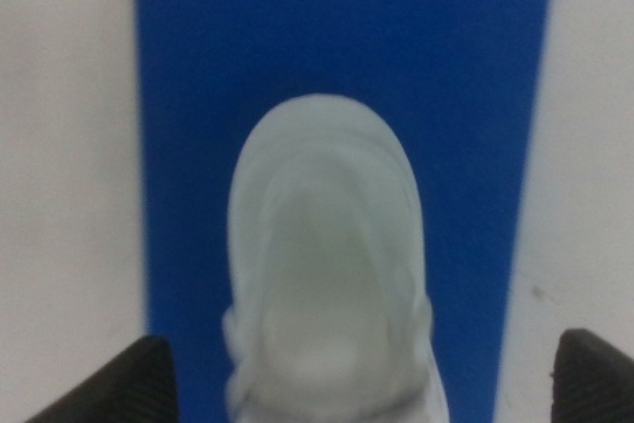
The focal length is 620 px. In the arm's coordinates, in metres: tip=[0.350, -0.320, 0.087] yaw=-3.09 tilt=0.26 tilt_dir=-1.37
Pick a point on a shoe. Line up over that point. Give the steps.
Shoe: pixel (329, 296)
Spot straight below the gripper: (367, 320)
Offset right in the image ≈ -0.010 m
Offset up in the image ≈ 0.007 m
Image right, in the arm's axes = (cos(yaw), sin(yaw)) = (cos(-3.09), sin(-3.09)) = (-0.999, -0.052)
Image up, in the arm's axes = (-sin(yaw), cos(yaw)) = (0.052, -0.999)
Move = offset right · image right + offset up · image up = -0.010 · (-0.999, -0.052) + 0.007 · (0.052, -0.999) = (0.010, -0.006) m
New position = tip + move = (0.350, -0.320) + (0.010, -0.006) = (0.360, -0.326) m
Length of the move = √(0.010² + (-0.006)²) = 0.012 m
Lined up already (within 0.02 m)? 0.012 < 0.02, so yes
